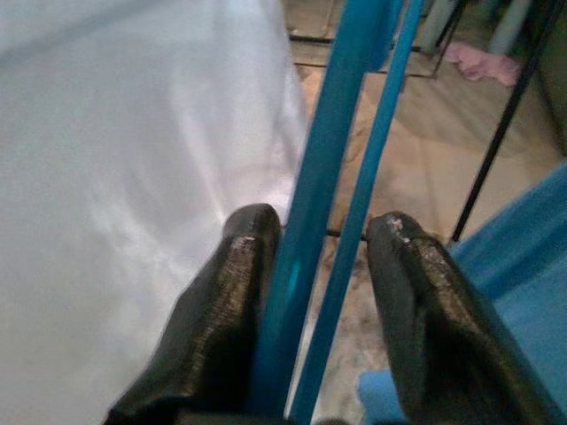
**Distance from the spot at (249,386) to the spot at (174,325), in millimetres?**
17 millimetres.

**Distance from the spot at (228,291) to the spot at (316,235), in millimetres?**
20 millimetres.

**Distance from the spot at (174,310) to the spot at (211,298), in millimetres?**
8 millimetres.

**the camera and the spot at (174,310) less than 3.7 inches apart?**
Yes.

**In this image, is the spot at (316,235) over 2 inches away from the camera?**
Yes.

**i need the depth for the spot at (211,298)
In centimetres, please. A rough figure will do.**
6 centimetres.

